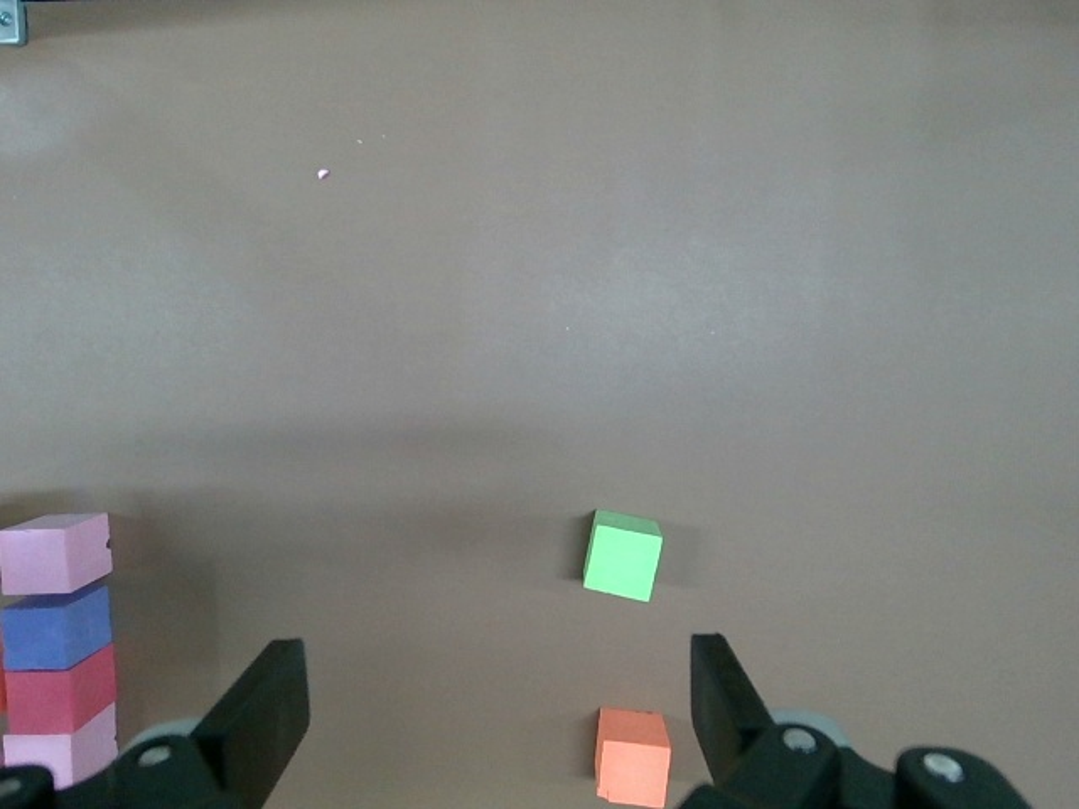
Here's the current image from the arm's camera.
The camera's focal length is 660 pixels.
Which has less clearance from the photo's bottom edge, the pink block at (x=58, y=551) or the red-pink block at (x=46, y=700)?
=> the red-pink block
If a spotlight sweeping sideways lit the red-pink block at (x=46, y=700) first and then the orange block at (x=631, y=740), which way was it moving, left or right?
=> right
If you slide a sheet of paper down over the printed photo from its top edge, which of the green cube at (x=624, y=548) or the red-pink block at (x=46, y=700) gets hidden first?
=> the green cube
If the pink block at (x=58, y=551) slides left in the image, does the sideways gap between it and the orange block at (x=631, y=740) get smaller?
=> no
Turn the photo upside down with a half-turn. Is the red-pink block at (x=46, y=700) then to the right or left of the green cube at (x=624, y=548)?
=> right
With x increasing rightward, is the step dx from the pink block at (x=58, y=551) to the image centre positive?
=> yes
